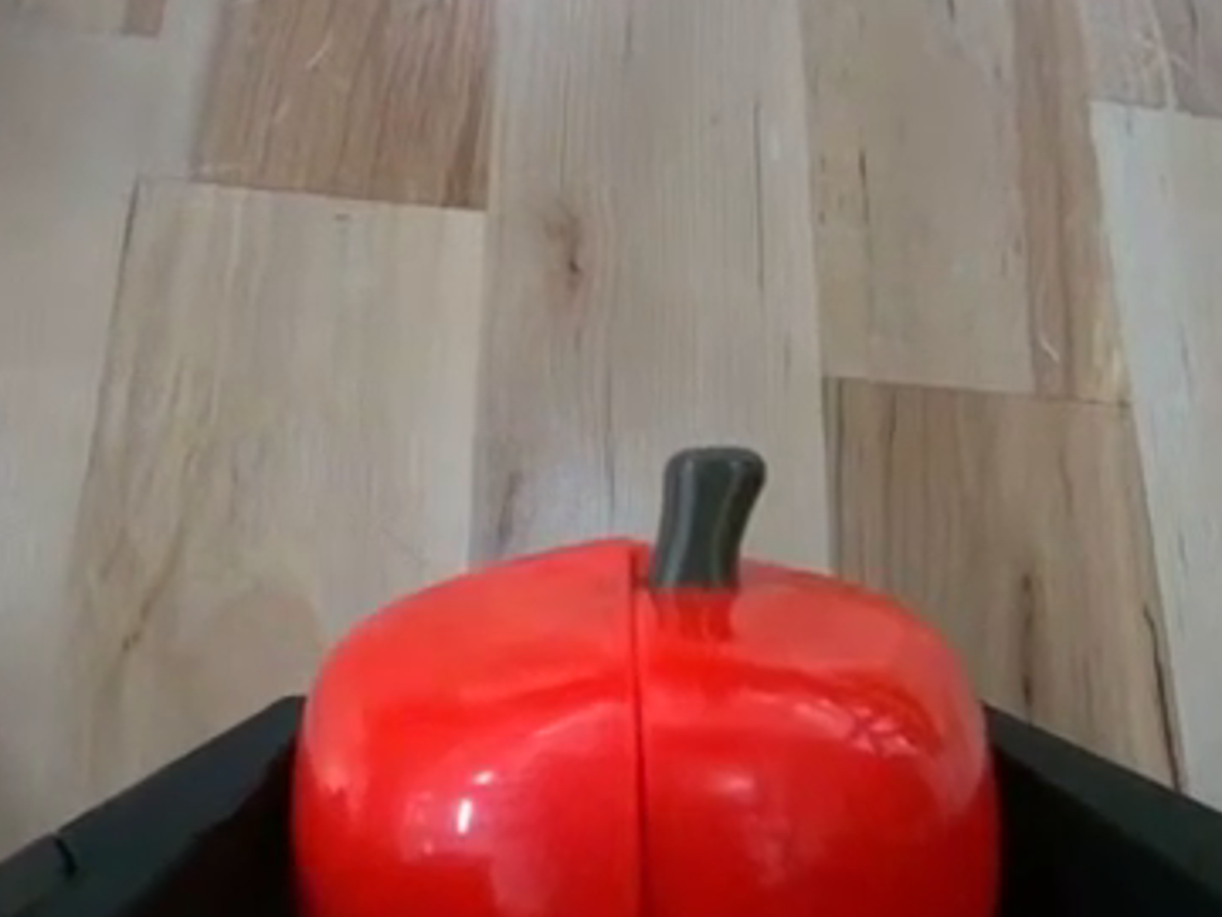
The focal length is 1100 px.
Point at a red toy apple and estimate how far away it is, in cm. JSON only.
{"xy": [650, 843], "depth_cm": 6.9}
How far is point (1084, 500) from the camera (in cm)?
14.0
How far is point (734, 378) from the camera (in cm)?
13.7
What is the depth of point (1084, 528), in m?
0.138
